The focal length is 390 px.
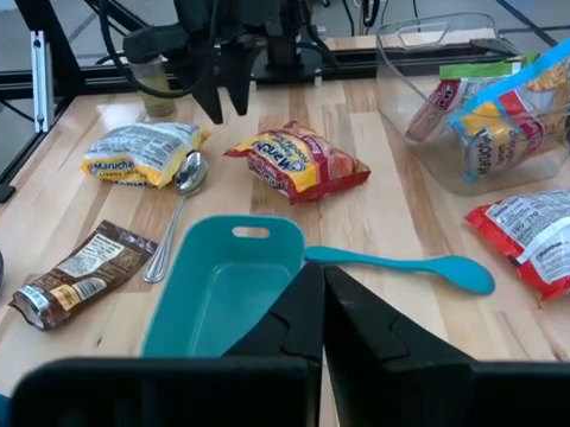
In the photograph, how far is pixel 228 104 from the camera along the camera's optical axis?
0.605 metres

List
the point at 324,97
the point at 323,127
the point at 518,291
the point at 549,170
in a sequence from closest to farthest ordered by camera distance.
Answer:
the point at 518,291 → the point at 549,170 → the point at 323,127 → the point at 324,97

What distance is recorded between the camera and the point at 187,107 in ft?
1.997

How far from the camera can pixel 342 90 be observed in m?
0.618

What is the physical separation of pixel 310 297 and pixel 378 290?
287 millimetres

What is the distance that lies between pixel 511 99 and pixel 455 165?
0.086m

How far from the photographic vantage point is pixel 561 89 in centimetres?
35.2

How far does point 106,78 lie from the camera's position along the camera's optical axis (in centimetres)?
66.6

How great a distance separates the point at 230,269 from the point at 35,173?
0.330 metres

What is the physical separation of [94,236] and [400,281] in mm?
322

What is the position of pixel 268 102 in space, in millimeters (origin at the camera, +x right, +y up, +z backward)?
(-25, 174, -605)

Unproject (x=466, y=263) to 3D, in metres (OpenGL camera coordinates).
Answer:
(0.167, -0.046, -0.353)

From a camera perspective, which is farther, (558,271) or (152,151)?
(152,151)

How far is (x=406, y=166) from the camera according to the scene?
47.3 cm

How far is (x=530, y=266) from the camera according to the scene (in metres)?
0.336

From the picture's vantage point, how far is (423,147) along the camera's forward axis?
0.461 meters

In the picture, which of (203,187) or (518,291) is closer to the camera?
(518,291)

